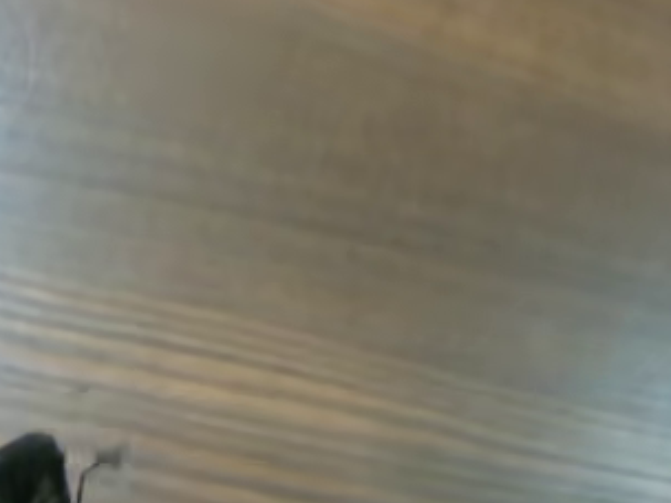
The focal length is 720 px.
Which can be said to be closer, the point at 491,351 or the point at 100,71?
the point at 100,71

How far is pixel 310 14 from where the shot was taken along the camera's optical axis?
26.7 cm

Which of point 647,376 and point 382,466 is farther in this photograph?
point 647,376

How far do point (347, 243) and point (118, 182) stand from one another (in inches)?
3.17

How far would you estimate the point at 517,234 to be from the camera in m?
0.277

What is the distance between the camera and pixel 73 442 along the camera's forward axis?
23.8 cm

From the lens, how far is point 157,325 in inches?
9.69

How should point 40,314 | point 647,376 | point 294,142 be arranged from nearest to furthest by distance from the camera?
1. point 40,314
2. point 294,142
3. point 647,376

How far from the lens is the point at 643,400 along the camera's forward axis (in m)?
0.284

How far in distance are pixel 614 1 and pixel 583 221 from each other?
100mm

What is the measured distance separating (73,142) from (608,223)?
20.4cm

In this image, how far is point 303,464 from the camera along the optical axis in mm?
252

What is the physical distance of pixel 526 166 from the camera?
0.281 m

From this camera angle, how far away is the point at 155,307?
0.246m

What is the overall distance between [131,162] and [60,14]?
0.054m

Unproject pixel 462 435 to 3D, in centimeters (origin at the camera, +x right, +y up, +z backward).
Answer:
(4.8, -6.9, -26.5)

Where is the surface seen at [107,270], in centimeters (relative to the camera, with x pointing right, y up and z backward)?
(-7.3, -0.6, -24.4)

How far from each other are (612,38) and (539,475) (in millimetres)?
185

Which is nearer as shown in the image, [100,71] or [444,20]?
[100,71]

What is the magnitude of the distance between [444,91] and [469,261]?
0.067 meters

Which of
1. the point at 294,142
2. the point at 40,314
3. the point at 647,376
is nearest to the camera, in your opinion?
the point at 40,314

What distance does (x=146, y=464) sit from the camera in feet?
0.793

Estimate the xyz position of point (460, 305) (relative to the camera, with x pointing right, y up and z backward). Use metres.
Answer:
(0.048, -0.020, -0.270)
